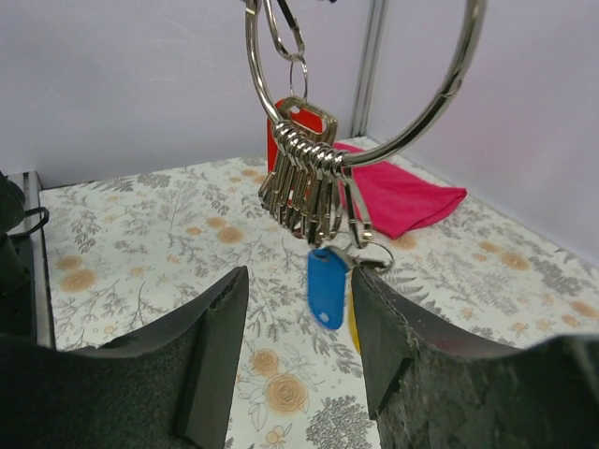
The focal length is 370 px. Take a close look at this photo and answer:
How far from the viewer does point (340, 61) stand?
2.787 feet

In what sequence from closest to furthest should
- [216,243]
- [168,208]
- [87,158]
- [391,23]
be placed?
[216,243]
[168,208]
[87,158]
[391,23]

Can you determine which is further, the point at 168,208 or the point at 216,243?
the point at 168,208

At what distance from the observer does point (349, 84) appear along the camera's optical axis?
0.898 metres

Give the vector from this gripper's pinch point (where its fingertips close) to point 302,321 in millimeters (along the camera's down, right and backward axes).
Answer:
(89, 1, -275)

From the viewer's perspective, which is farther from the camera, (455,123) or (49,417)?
(455,123)

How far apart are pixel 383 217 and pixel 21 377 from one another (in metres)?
0.584

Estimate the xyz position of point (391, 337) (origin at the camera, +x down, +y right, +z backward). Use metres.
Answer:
(0.026, 0.021, -0.086)

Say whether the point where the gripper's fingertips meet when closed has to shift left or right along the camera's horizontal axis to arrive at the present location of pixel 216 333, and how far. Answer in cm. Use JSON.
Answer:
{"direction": "left", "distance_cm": 2.2}

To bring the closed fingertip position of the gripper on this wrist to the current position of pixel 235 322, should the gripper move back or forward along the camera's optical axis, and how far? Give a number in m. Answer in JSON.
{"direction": "back", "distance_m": 0.029}

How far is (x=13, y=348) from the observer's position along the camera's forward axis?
3.4cm

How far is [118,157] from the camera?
0.706 m

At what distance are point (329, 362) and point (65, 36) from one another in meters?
0.624

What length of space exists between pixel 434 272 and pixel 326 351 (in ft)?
0.701

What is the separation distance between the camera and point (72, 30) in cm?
56.8

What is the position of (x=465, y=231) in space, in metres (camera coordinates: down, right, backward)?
(0.005, 0.272, -0.610)

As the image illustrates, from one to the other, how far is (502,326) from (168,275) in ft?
1.377

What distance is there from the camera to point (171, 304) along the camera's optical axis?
42.7cm

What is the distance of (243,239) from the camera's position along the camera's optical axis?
53.8 cm

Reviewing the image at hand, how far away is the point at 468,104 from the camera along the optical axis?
70.2 centimetres

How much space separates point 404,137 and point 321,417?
12.03 inches

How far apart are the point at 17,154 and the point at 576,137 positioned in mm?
916

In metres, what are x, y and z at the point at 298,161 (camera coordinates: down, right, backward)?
(-0.024, -0.002, -0.131)

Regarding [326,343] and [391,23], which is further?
[391,23]

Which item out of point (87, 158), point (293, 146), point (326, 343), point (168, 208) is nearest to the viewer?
point (293, 146)

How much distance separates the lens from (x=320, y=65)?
82.9 centimetres

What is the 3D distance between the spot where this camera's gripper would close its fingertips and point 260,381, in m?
0.249
